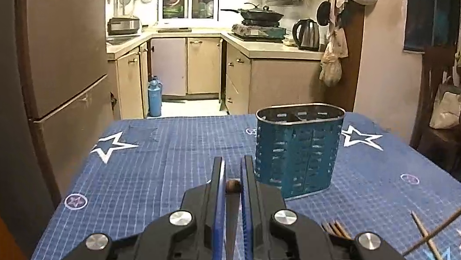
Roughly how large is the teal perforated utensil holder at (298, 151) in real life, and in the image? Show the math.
Physical size: about 15.7 cm
Edge pixels: (298, 196), (300, 104)
Apparent size = sqrt((300 - 298)^2 + (196 - 104)^2) = 92 px
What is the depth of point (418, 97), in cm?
157.4
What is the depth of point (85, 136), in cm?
85.0
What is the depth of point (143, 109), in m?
2.392
